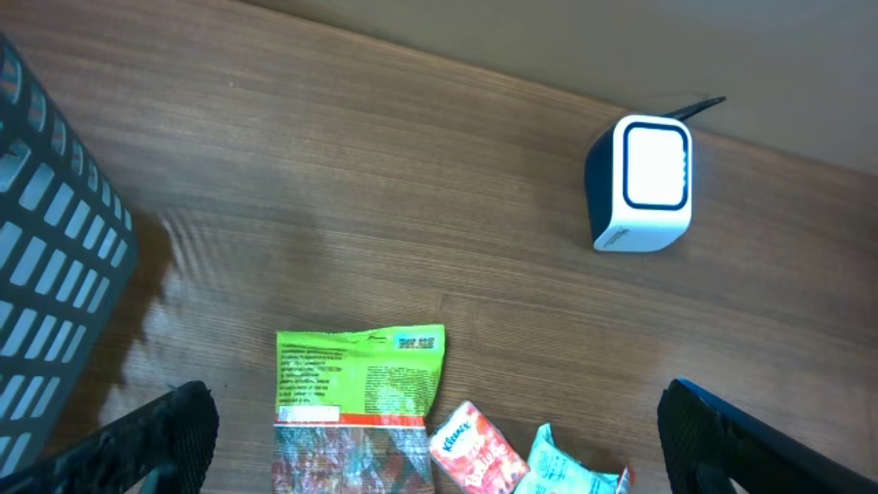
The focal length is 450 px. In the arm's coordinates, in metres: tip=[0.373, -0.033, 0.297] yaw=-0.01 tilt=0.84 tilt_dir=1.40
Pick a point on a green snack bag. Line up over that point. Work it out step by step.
Green snack bag: pixel (358, 378)
Spot straight below the gripper: (371, 415)
Gap right in the picture ~ -0.012 m
Gap up in the picture ~ 0.029 m
Picture right, in the arm's axes = (cos(yaw), sin(yaw)) = (cos(-0.01), sin(-0.01)) = (1.000, -0.010)
Picture up, in the arm's axes = (-sin(yaw), cos(yaw)) = (0.010, 1.000)
Move = gap right * picture right + gap up * picture up = -0.012 * (1.000, -0.010) + 0.029 * (0.010, 1.000) = (-0.012, 0.029) m
Goal = tip + move = (0.373, -0.033) + (-0.012, 0.029) = (0.361, -0.004) m
Distance to move = sqrt((-0.012)**2 + 0.029**2) = 0.031 m
Already lined up (within 0.02 m)? 0.031 >= 0.02, so no
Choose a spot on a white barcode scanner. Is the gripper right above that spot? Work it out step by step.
White barcode scanner: pixel (638, 162)
Spot straight below the gripper: (371, 415)
Gap right in the picture ~ 0.237 m
Gap up in the picture ~ 0.232 m
Picture right, in the arm's axes = (cos(yaw), sin(yaw)) = (cos(-0.01), sin(-0.01)) = (1.000, -0.010)
Picture up, in the arm's axes = (-sin(yaw), cos(yaw)) = (0.010, 1.000)
Move = gap right * picture right + gap up * picture up = 0.237 * (1.000, -0.010) + 0.232 * (0.010, 1.000) = (0.239, 0.230) m
Goal = tip + move = (0.373, -0.033) + (0.239, 0.230) = (0.612, 0.197) m
Distance to move = sqrt(0.239**2 + 0.230**2) = 0.332 m
Lined up (within 0.02 m)? 0.332 >= 0.02, so no
